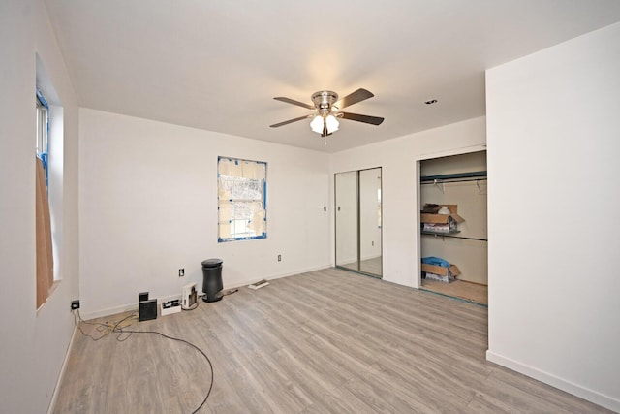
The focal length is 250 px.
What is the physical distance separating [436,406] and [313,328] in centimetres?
139

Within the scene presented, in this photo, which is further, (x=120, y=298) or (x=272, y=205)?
(x=272, y=205)

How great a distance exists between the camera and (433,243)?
16.3ft

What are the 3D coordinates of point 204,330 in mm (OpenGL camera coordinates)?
(-1196, -1400, -2809)

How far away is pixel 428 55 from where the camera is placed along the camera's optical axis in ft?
6.67

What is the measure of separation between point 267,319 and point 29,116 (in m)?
2.73

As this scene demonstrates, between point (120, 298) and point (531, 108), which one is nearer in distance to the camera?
point (531, 108)

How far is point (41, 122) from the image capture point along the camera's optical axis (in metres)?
2.08

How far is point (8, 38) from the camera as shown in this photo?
1.07 metres

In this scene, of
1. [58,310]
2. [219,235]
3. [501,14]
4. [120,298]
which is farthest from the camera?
[219,235]

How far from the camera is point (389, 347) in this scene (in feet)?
7.97

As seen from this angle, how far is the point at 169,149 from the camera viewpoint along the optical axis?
3645 mm

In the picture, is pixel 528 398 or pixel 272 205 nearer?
pixel 528 398

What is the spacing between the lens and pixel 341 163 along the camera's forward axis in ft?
17.9

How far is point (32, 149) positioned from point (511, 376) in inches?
147

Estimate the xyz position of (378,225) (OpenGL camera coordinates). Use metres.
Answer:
(1.35, -0.36, -4.88)

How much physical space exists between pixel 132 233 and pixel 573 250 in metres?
4.64

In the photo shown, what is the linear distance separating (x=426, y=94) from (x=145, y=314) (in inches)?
165

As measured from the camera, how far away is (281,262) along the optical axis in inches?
191

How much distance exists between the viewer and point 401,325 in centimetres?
288

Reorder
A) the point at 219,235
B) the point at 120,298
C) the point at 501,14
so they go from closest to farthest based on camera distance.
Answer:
the point at 501,14, the point at 120,298, the point at 219,235

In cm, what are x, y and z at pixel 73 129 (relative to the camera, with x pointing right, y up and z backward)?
(-256, 84, -267)

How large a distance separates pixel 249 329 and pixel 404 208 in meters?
3.08
